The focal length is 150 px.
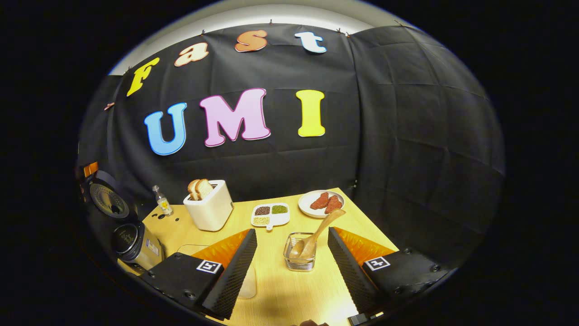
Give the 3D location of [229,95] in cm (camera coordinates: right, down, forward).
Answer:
(-33.2, -43.7, 65.0)

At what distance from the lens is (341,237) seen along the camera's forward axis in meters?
0.112

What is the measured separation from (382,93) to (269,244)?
3.541 ft

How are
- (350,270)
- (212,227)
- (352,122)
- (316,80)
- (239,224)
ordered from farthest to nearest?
(352,122)
(316,80)
(239,224)
(212,227)
(350,270)

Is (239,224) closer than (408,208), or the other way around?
(239,224)

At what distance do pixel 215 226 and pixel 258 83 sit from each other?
0.828 metres

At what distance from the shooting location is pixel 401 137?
2.106 ft

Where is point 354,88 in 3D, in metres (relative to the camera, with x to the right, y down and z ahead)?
(0.447, -0.617, 0.799)

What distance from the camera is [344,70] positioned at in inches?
29.65

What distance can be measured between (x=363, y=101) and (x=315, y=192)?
0.757 meters

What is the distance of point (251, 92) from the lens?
2.209ft

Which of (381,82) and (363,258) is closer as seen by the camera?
(363,258)

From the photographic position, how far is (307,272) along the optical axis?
0.284 meters

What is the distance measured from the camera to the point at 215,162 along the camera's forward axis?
28.42 inches

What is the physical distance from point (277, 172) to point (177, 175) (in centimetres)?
62.0

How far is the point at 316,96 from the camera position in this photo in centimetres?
76.2

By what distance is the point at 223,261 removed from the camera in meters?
0.074

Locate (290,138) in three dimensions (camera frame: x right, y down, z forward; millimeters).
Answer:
(0, -175, 789)

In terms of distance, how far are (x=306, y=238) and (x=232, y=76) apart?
0.916m

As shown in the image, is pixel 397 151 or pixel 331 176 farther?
pixel 331 176

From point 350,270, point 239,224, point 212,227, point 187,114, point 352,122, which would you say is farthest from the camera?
point 352,122

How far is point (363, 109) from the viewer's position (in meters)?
0.823

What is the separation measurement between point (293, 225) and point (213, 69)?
1.026 m
